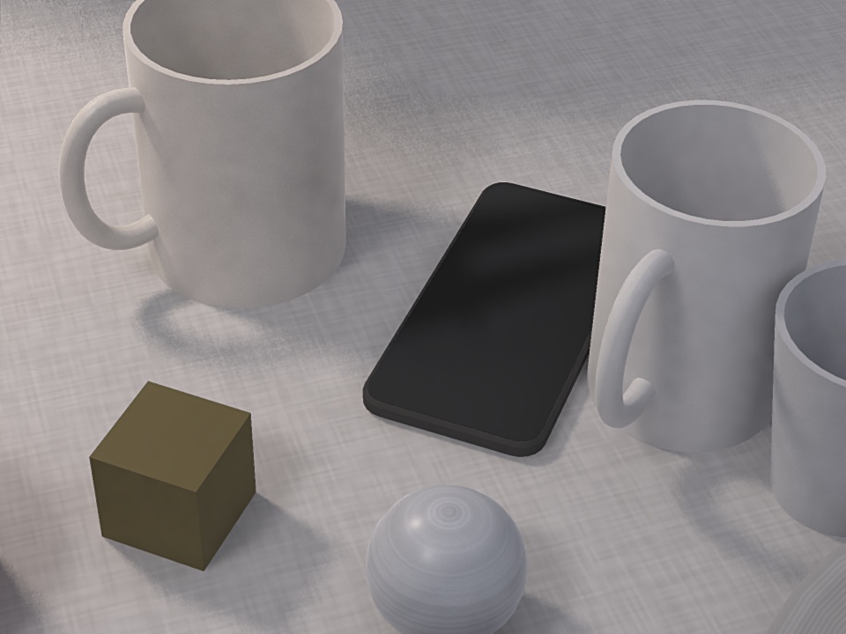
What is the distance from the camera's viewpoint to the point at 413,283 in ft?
2.410

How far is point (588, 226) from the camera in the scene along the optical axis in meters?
0.753

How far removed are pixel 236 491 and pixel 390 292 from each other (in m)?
0.141

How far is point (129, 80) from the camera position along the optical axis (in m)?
0.678

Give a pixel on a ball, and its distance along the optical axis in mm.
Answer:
(446, 563), 555 mm

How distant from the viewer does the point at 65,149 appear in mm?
667

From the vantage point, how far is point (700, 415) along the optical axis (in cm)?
64.9

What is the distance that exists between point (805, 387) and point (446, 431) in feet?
0.475

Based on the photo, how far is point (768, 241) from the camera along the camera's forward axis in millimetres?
596

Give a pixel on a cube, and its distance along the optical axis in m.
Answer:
(174, 475), 0.591 m

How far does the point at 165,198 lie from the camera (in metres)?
0.695

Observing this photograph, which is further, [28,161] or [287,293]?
[28,161]

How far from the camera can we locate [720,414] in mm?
650

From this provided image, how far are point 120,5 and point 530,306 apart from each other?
31.7cm

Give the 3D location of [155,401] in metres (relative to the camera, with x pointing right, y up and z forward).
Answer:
(-0.096, -0.030, 0.618)

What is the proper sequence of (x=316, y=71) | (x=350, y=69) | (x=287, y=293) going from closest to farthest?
(x=316, y=71)
(x=287, y=293)
(x=350, y=69)

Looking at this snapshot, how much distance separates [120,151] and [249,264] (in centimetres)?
13.2

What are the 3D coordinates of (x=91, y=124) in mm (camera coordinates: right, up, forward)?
(-128, 74, 663)

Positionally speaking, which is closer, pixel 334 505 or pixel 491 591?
pixel 491 591
